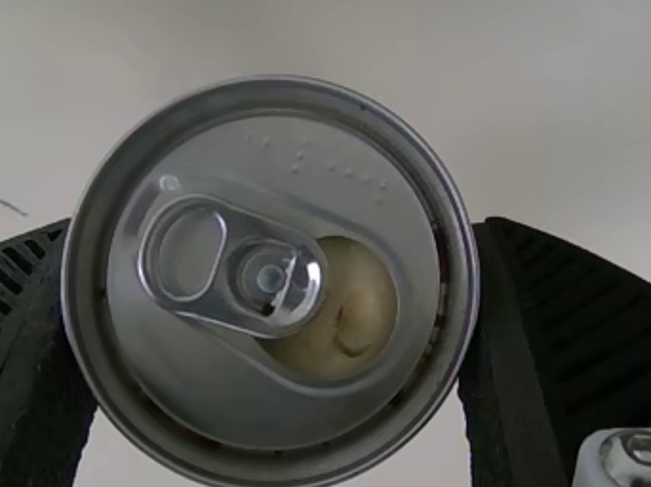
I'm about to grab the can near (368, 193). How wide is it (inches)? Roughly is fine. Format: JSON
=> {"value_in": 2}
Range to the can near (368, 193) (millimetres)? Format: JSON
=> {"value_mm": 101}
